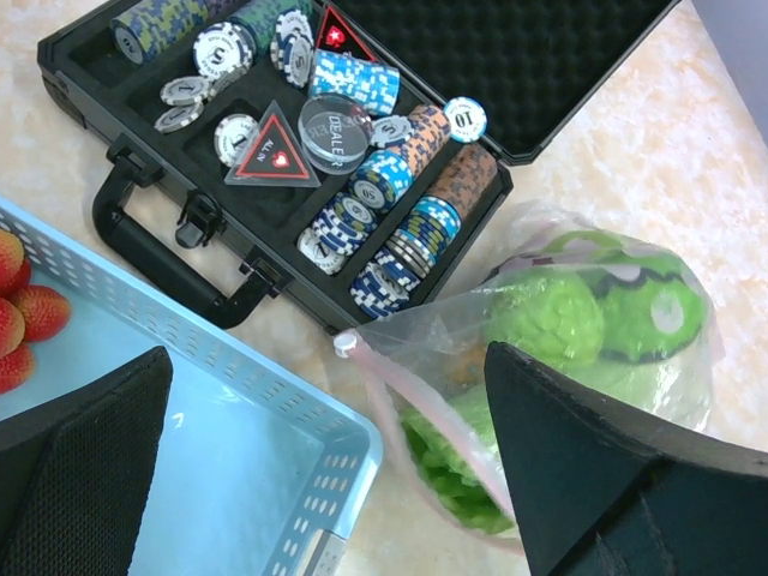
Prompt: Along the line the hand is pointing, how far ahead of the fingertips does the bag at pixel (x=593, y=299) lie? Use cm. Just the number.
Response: 11.7

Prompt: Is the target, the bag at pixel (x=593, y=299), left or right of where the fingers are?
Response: right

